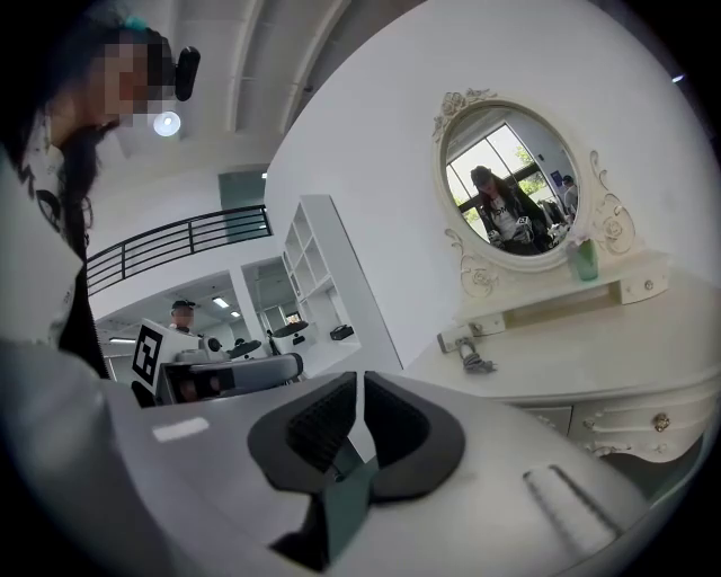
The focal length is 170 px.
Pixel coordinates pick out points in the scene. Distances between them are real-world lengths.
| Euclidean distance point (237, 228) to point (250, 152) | 2.07 metres. |
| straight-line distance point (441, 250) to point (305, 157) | 1.48 metres. |
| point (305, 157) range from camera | 1.30 metres. |
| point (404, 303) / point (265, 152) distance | 4.79 metres. |
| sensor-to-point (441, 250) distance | 0.67 metres. |
